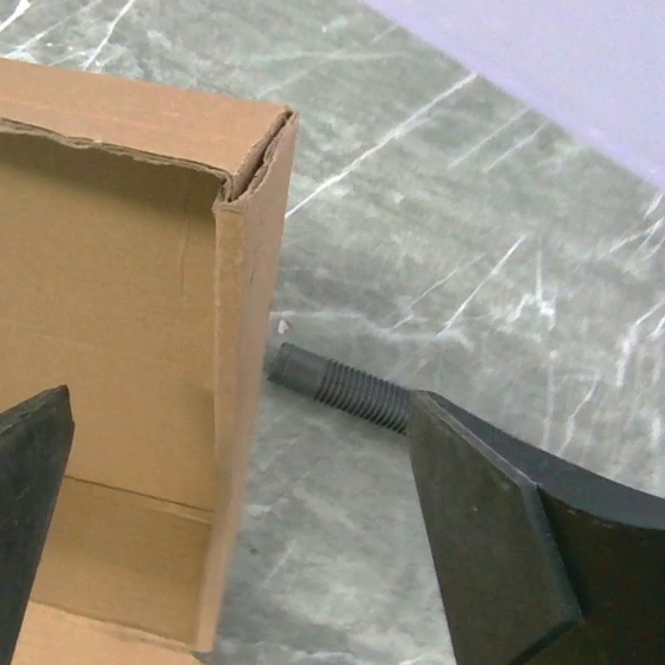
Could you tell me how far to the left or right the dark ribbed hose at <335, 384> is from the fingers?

4.4 cm to the right

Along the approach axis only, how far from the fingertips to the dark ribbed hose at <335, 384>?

approx. 10.4 cm

